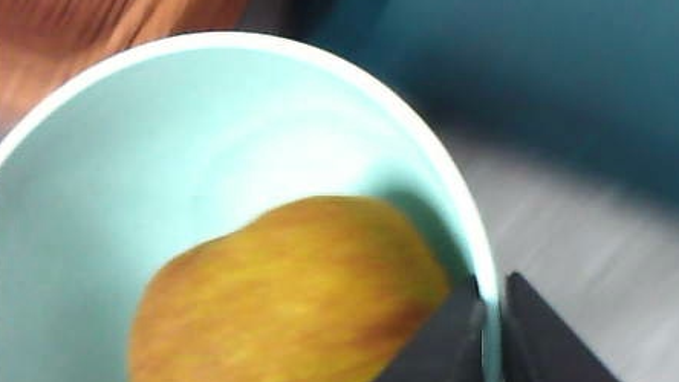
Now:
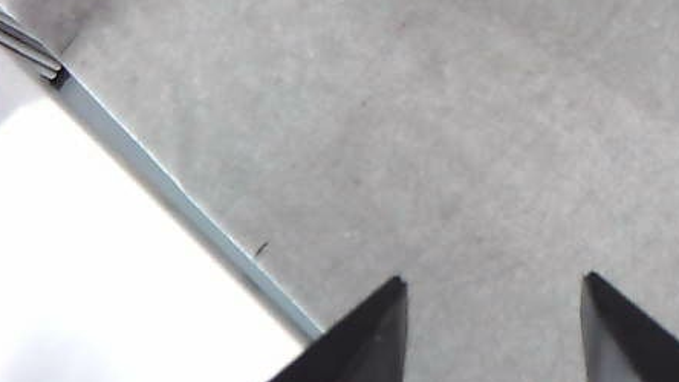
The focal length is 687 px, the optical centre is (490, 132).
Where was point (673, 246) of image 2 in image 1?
out of view
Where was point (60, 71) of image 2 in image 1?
out of view
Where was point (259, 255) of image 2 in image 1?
out of view
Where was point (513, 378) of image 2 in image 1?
out of view
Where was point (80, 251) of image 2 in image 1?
out of view
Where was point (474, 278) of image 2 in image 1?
out of view
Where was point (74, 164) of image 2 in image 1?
out of view
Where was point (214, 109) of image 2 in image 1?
out of view
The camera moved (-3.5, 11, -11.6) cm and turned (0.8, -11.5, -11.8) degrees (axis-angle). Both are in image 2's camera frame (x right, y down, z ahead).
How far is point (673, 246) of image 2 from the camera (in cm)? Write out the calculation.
Match in image 1: out of view, so can't triangulate
Depth by eye ≈ 29.7 cm
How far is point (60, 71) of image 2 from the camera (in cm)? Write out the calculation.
Match in image 1: out of view, so can't triangulate
Depth by eye ≈ 45.3 cm
